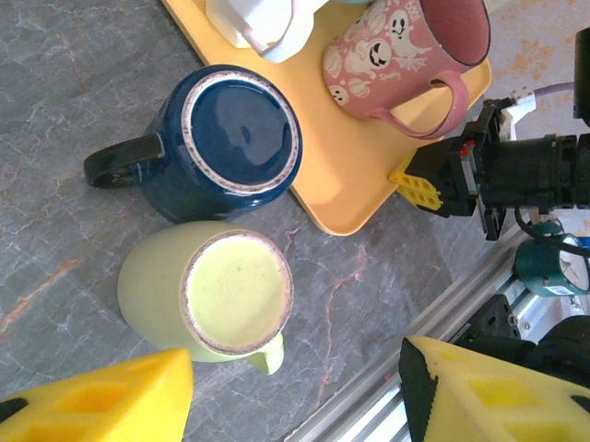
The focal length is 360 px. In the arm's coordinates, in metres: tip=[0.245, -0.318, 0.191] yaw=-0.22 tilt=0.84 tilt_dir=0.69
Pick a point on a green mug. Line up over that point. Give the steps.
Green mug: pixel (230, 290)
Spot straight below the gripper: (198, 329)
Offset right in the picture: about 0.016 m
Offset up in the picture: about 0.016 m
Picture right, in the arm's axes = (cos(yaw), sin(yaw)) = (cos(-0.22), sin(-0.22)) = (0.976, -0.218)
Picture up, in the arm's axes = (-sin(yaw), cos(yaw)) = (0.218, 0.976)
Move = offset right * picture right + offset up * picture up = 0.016 * (0.976, -0.218) + 0.016 * (0.218, 0.976) = (0.019, 0.012) m
Goal = tip + move = (0.245, -0.318) + (0.019, 0.012) = (0.264, -0.306) m
Distance to move = sqrt(0.019^2 + 0.012^2) = 0.022 m
Already lined up (within 0.02 m)? 0.022 >= 0.02, so no
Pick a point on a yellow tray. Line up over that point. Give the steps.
Yellow tray: pixel (341, 175)
Spot straight below the gripper: (198, 329)
Offset right in the picture: about 0.167 m
Offset up in the picture: about 0.120 m
Picture right, in the arm's axes = (cos(yaw), sin(yaw)) = (cos(-0.22), sin(-0.22)) = (0.976, -0.218)
Picture up, in the arm's axes = (-sin(yaw), cos(yaw)) = (0.218, 0.976)
Move = offset right * picture right + offset up * picture up = 0.167 * (0.976, -0.218) + 0.120 * (0.218, 0.976) = (0.189, 0.081) m
Goal = tip + move = (0.245, -0.318) + (0.189, 0.081) = (0.434, -0.237) m
Distance to move = sqrt(0.189^2 + 0.081^2) = 0.206 m
Already lined up (within 0.02 m)? 0.206 >= 0.02, so no
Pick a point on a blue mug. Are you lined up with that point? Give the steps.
Blue mug: pixel (235, 138)
Spot straight below the gripper: (198, 329)
Offset right in the picture: about 0.024 m
Offset up in the picture: about 0.099 m
Picture right, in the arm's axes = (cos(yaw), sin(yaw)) = (cos(-0.22), sin(-0.22)) = (0.976, -0.218)
Picture up, in the arm's axes = (-sin(yaw), cos(yaw)) = (0.218, 0.976)
Move = offset right * picture right + offset up * picture up = 0.024 * (0.976, -0.218) + 0.099 * (0.218, 0.976) = (0.045, 0.091) m
Goal = tip + move = (0.245, -0.318) + (0.045, 0.091) = (0.290, -0.227) m
Distance to move = sqrt(0.045^2 + 0.091^2) = 0.102 m
Lined up (within 0.02 m)? 0.102 >= 0.02, so no
